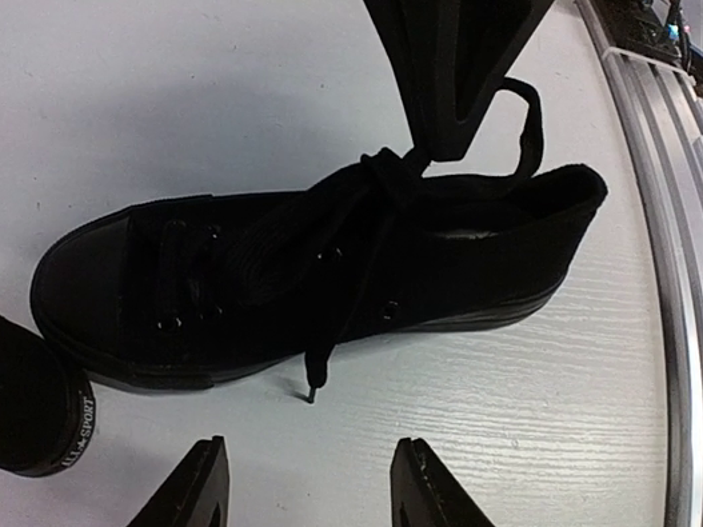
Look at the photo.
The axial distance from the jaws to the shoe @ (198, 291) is 0.08 m.
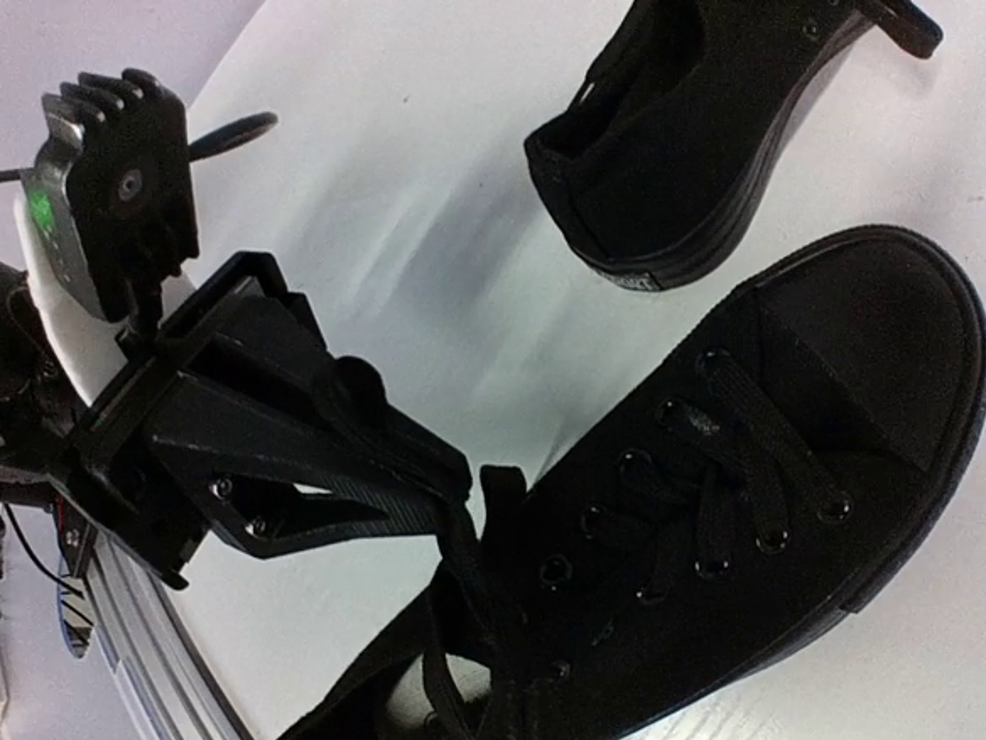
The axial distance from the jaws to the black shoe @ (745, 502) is 0.04 m.
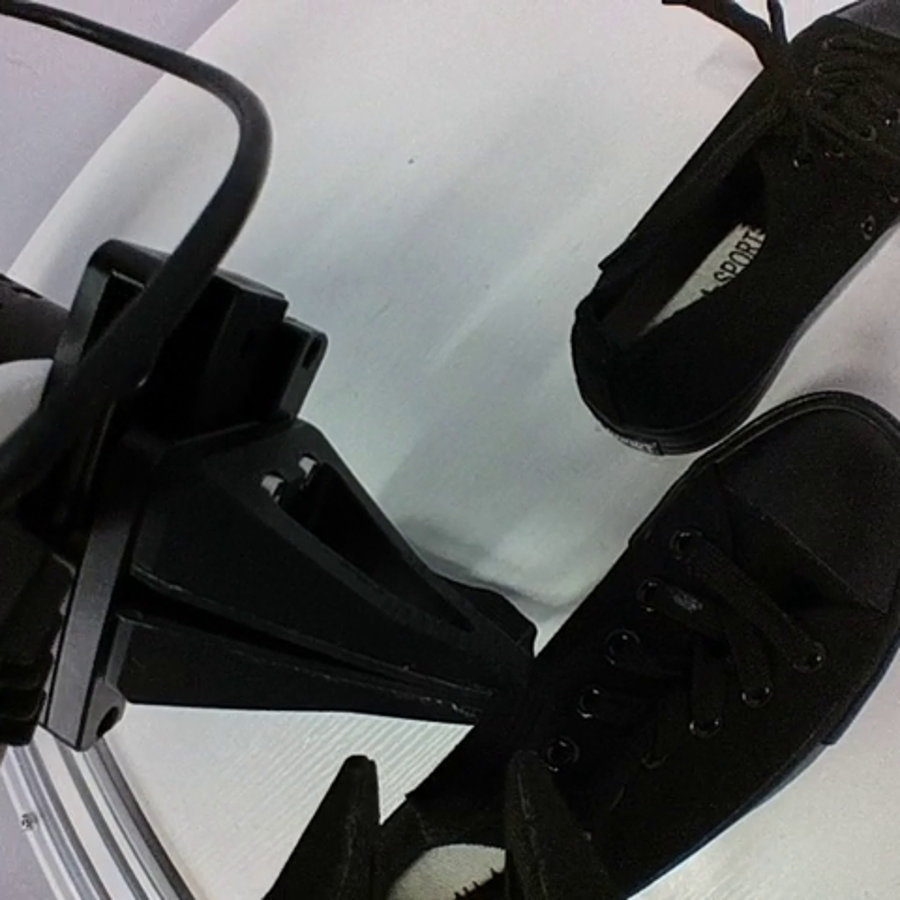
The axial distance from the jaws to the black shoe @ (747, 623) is 0.05 m.
